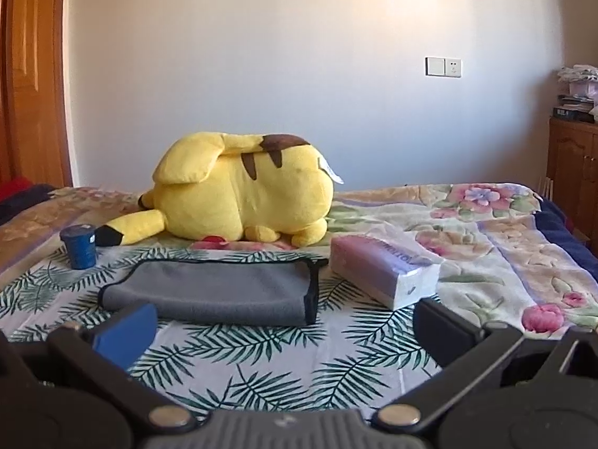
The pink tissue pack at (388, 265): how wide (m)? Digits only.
0.104
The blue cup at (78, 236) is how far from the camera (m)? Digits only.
0.601
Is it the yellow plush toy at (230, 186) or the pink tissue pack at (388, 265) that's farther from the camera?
yellow plush toy
